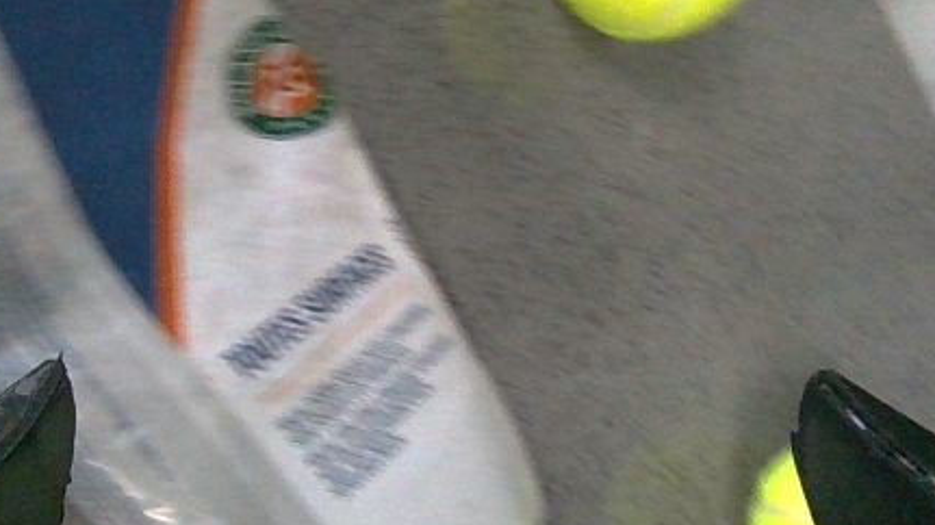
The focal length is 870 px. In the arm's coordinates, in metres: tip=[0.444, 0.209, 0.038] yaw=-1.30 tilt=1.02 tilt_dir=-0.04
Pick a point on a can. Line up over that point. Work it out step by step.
Can: pixel (107, 170)
Going straight down, the gripper lands at: (203, 461)
Offset right in the image ≈ -0.027 m
Offset up in the image ≈ 0.051 m
Image right, in the arm's axes = (cos(yaw), sin(yaw)) = (cos(-1.30), sin(-1.30)) = (0.267, -0.964)
Image up, in the arm's axes = (-sin(yaw), cos(yaw)) = (0.964, 0.267)
Move = offset right × image right + offset up × image up = -0.027 × (0.267, -0.964) + 0.051 × (0.964, 0.267) = (0.042, 0.040) m
Goal = tip + move = (0.444, 0.209) + (0.042, 0.040) = (0.486, 0.249) m
Distance to move = √(0.042² + 0.040²) = 0.058 m
Lined up to begin with (within 0.02 m)? 0.058 ≥ 0.02, so no
